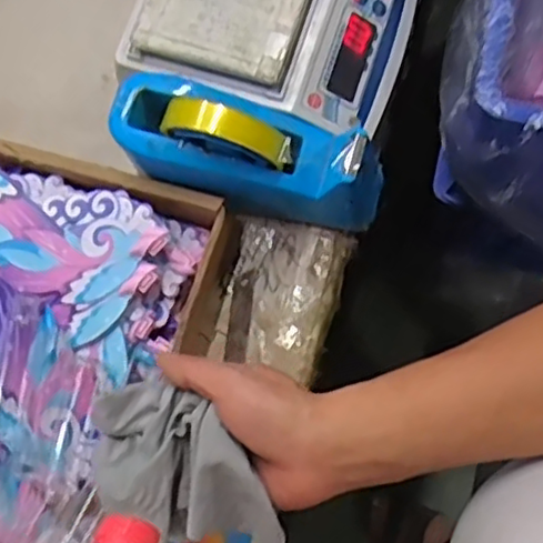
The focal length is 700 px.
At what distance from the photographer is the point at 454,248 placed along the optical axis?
1008mm

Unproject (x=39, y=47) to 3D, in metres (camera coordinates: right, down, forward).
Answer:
(-0.211, -0.208, 0.657)

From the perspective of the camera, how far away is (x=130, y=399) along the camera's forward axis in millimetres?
425

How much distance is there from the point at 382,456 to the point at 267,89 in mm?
304

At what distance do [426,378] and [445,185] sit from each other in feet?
1.36

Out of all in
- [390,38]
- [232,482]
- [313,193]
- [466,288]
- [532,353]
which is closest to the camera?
[532,353]

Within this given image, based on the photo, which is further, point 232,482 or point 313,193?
point 313,193

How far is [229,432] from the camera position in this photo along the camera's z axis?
40.1cm

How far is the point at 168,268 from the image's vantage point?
22.06 inches

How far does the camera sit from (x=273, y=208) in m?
0.57

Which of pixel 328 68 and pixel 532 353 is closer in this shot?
pixel 532 353

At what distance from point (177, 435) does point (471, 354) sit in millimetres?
174

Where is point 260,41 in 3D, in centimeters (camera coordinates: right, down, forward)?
(-0.8, -18.2, 54.3)

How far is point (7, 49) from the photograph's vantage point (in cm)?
66.2

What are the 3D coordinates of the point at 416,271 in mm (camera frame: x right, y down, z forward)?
(233, -1, 1092)

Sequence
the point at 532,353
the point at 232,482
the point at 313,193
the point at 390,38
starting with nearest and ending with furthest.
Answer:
the point at 532,353
the point at 232,482
the point at 313,193
the point at 390,38

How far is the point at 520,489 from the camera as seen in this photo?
1.209ft

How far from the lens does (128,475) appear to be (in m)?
0.42

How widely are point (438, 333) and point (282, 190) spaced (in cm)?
75.6

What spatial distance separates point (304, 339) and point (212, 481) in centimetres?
18.3

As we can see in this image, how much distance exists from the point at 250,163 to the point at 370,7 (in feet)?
0.61

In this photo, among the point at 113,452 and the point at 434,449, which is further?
the point at 113,452

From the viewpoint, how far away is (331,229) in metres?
0.58
